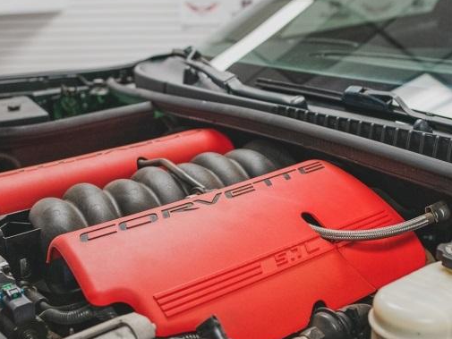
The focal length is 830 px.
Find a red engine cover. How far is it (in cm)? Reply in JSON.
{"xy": [243, 254], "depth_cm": 97.6}
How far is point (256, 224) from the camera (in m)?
1.017
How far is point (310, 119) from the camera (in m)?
1.198
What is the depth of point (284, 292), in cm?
97.1
